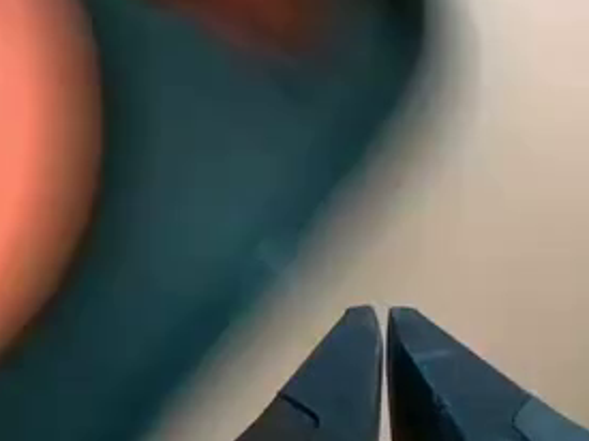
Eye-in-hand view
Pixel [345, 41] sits 30 cm from the camera.
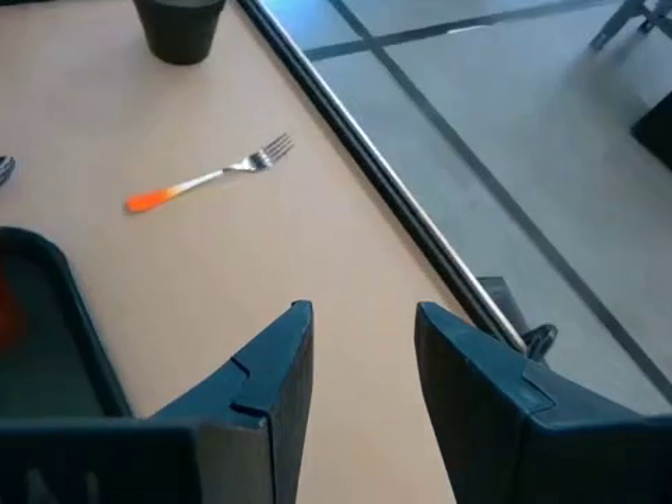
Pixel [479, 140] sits 208 cm from the camera.
